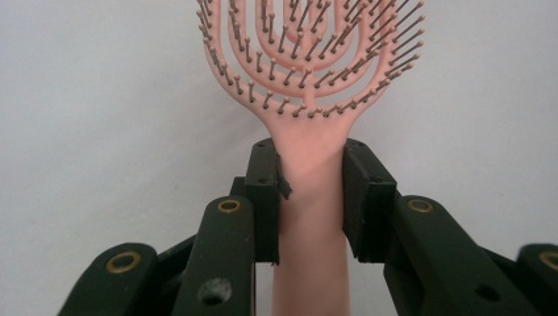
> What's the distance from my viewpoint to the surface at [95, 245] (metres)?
0.145 metres
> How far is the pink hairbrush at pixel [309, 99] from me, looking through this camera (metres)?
0.086 metres
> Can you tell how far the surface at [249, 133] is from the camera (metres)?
0.165 metres
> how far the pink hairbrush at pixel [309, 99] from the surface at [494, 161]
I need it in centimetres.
14.0 centimetres
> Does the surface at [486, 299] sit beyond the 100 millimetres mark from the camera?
No
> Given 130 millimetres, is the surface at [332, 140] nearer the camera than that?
Yes
